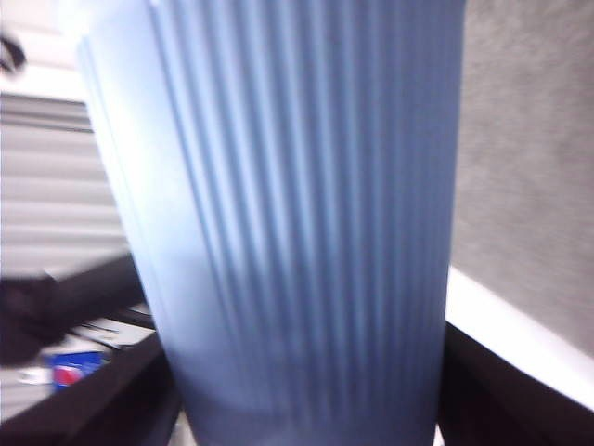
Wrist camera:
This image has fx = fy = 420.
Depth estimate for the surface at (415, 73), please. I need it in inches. ~2.5 in
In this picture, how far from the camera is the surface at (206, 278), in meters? ~0.072 m
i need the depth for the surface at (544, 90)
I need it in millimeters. ~243 mm
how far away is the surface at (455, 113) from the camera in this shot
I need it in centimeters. ~7.3 cm
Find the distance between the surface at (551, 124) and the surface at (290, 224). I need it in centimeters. ~22.9 cm
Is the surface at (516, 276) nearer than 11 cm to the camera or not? No
